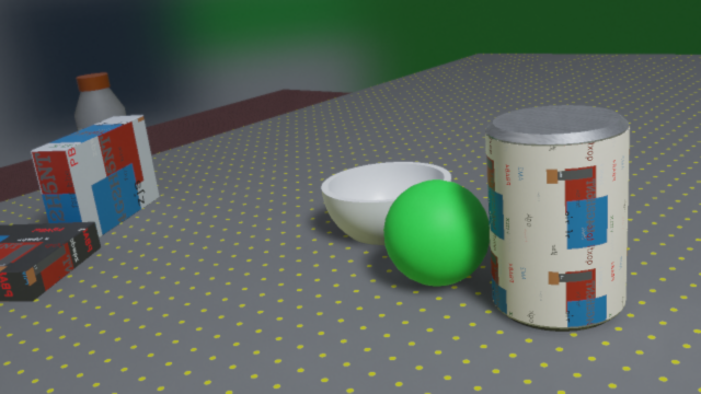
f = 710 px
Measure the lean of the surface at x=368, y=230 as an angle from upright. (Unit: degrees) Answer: 27
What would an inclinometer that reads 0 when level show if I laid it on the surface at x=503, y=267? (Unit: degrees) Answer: 90
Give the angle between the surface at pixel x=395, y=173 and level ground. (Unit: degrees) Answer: 83
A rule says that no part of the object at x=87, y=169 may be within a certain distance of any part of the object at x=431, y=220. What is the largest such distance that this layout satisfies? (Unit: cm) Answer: 27.1
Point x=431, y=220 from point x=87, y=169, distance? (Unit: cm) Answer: 31.8
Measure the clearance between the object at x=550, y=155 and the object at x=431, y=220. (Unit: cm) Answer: 0.7
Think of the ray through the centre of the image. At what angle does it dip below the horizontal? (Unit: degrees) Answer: 18
